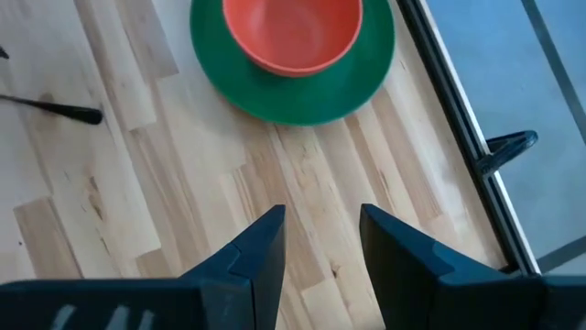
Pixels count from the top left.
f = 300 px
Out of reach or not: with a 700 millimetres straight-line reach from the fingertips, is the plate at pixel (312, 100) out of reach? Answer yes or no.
No
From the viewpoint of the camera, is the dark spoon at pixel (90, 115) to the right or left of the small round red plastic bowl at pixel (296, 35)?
Left
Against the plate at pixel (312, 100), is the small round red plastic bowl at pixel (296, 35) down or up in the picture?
Up
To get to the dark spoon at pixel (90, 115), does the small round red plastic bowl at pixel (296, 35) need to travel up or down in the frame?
Down
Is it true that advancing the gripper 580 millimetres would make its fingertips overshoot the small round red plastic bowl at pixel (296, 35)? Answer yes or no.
Yes
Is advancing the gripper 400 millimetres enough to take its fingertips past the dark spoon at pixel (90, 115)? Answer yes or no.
Yes
